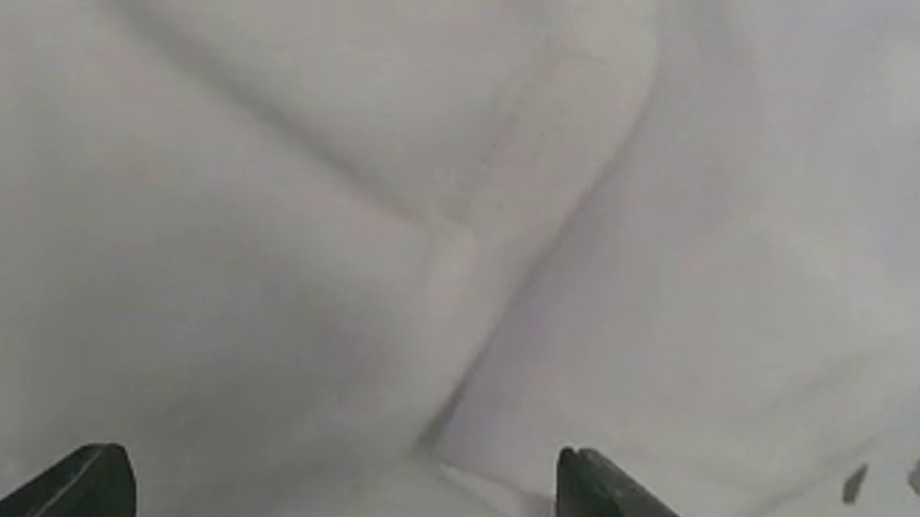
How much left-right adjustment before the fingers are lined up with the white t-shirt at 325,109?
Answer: 0.4 cm left
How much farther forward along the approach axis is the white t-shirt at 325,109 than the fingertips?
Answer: 6.9 cm
